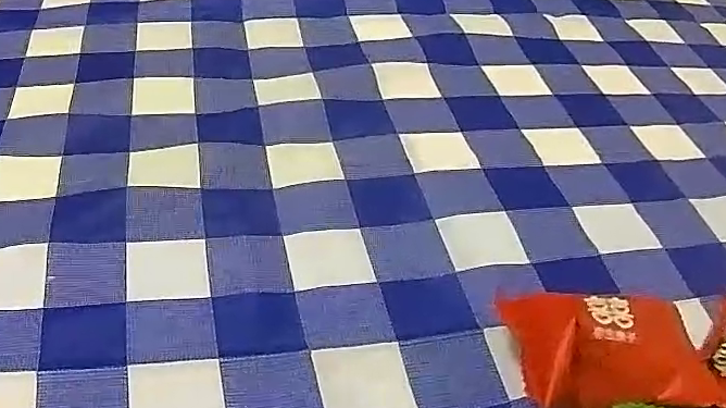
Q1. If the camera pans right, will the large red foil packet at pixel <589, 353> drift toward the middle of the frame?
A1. Yes.

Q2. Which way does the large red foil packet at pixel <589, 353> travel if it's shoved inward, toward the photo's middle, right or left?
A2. Left.

